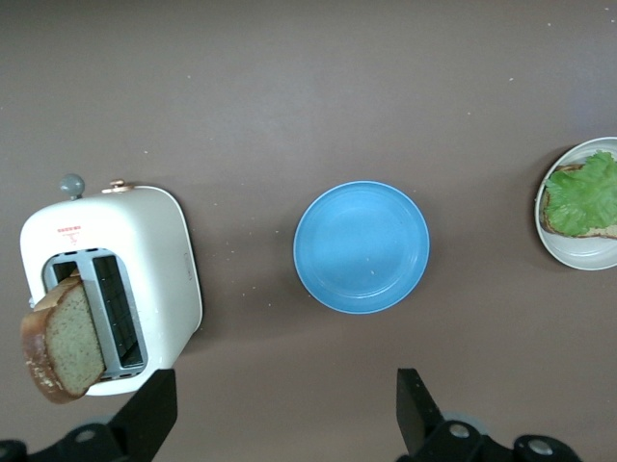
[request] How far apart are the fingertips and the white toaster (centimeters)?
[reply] 29.4
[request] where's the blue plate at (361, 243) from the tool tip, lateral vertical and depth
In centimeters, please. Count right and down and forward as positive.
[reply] (+8.3, -1.6, +39.4)
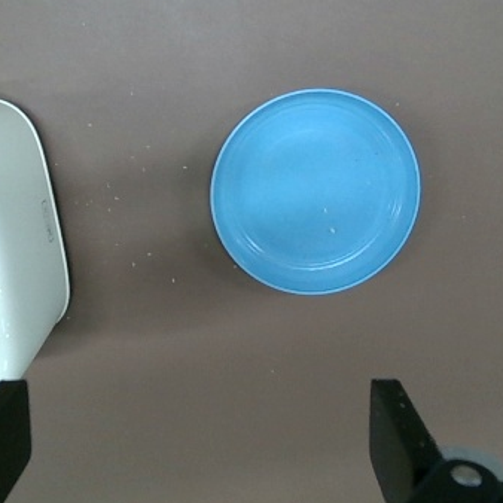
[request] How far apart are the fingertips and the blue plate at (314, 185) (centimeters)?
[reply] 40.3
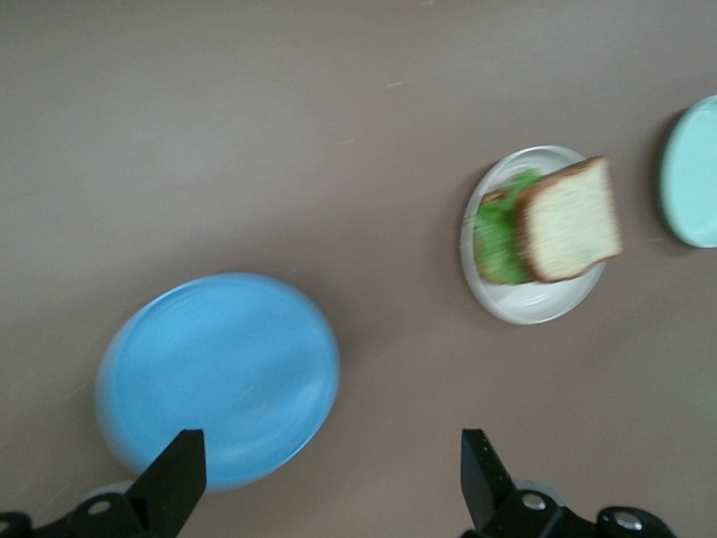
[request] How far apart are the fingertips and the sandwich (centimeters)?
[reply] 34.0
